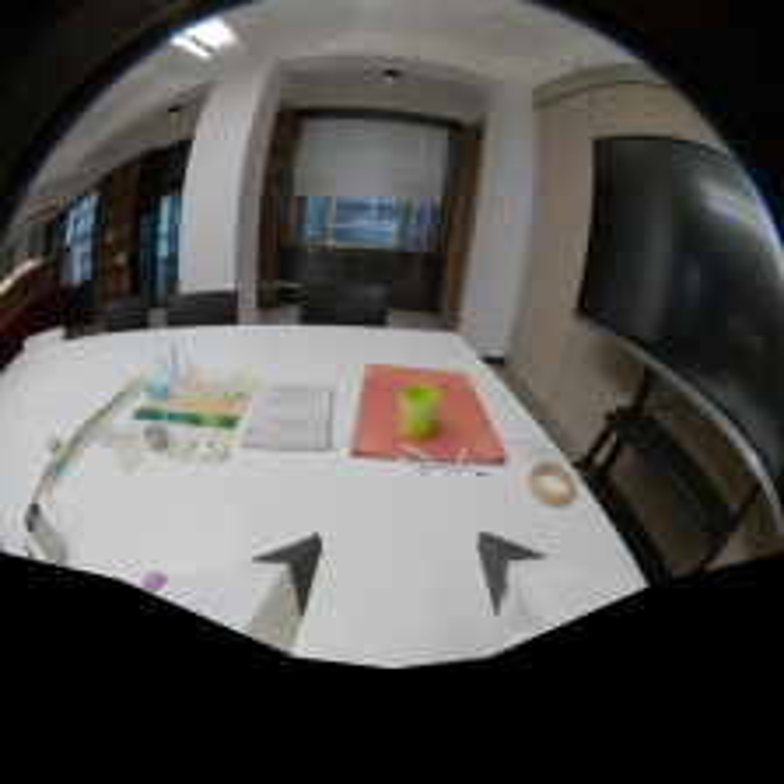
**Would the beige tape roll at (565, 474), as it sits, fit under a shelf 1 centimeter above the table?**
no

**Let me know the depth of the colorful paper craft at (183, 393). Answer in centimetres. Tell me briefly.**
It's about 60.0 centimeters away.

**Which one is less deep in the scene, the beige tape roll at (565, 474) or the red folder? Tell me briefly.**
The nearer one is the beige tape roll.

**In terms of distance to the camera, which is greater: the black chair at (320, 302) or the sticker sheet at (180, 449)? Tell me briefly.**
Farther: the black chair

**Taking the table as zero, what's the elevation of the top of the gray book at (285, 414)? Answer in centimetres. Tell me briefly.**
Its top is 1.9 centimeters up.

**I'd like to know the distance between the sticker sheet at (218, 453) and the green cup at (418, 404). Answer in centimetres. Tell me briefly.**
My estimate is 37.8 centimeters.

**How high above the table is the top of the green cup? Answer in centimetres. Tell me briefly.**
It reaches 10.0 centimeters.

